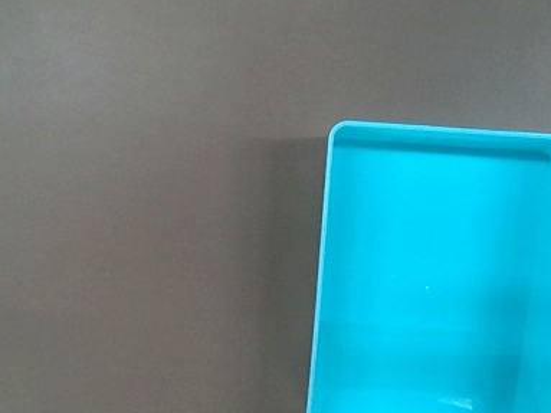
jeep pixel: can't see any jeep
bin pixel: (459,311)
